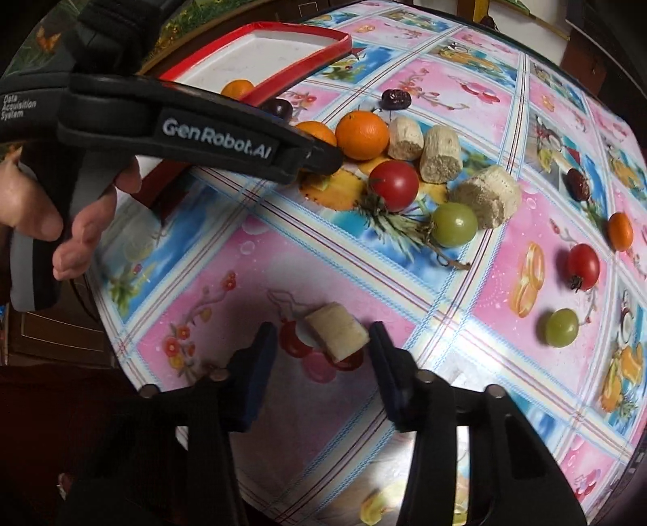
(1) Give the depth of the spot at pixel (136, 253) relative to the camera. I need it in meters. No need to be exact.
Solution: approximately 0.16 m
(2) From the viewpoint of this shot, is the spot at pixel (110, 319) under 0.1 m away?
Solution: nope
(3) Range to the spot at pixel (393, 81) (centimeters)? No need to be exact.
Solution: approximately 19 cm
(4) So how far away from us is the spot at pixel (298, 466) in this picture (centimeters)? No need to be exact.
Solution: approximately 10 cm
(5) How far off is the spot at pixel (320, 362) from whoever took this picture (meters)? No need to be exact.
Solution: approximately 0.12 m
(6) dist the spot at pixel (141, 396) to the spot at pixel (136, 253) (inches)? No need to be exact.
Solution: approximately 6 in
